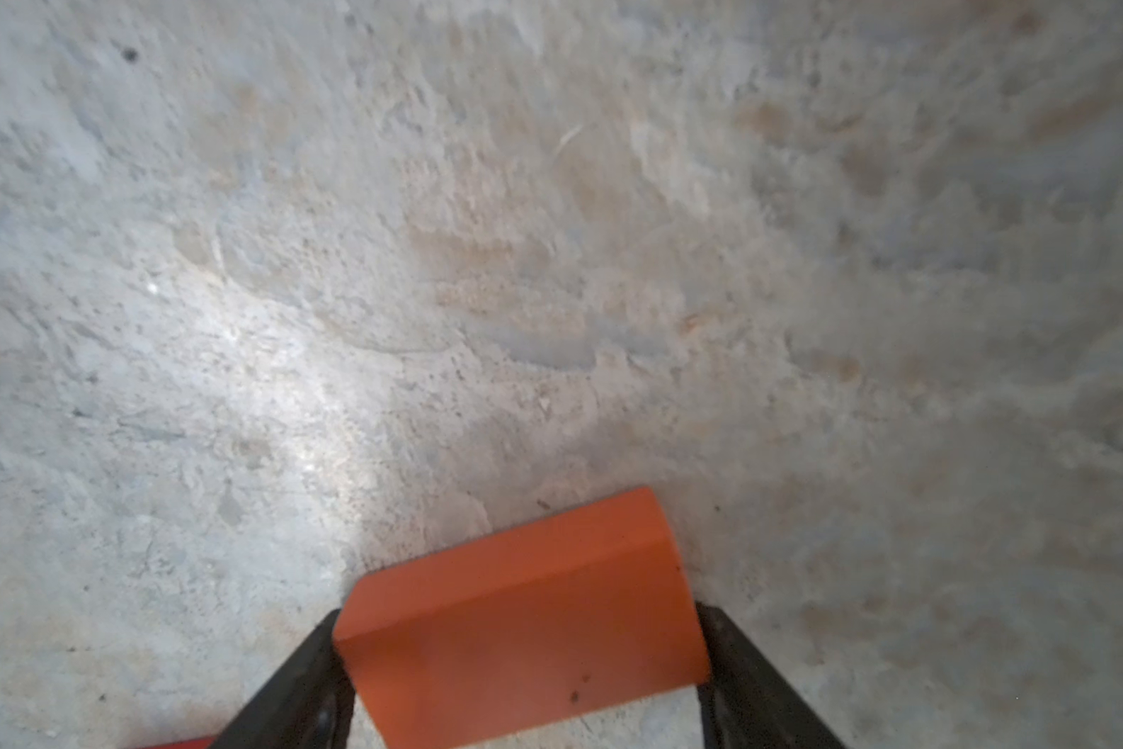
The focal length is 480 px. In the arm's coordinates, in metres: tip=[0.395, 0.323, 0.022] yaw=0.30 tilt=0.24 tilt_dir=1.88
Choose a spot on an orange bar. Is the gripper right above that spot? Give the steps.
Orange bar: at (538, 625)
Where the gripper would land: (515, 638)
Gap right in the image: about 0.004 m
Gap up in the image: about 0.012 m
Image right, in the arm's axes = (cos(yaw), sin(yaw)) = (cos(0.30), sin(0.30)) = (0.955, 0.296)
Image up, in the arm's axes = (-sin(yaw), cos(yaw)) = (-0.296, 0.955)
Move = gap right * image right + gap up * image up = 0.004 * (0.955, 0.296) + 0.012 * (-0.296, 0.955) = (0.000, 0.013) m
New position = tip + move = (0.395, 0.323) + (0.000, 0.013) = (0.395, 0.336) m
Length of the move = sqrt(0.000^2 + 0.013^2) = 0.013 m
Lined up (within 0.02 m)? 0.013 < 0.02, so yes
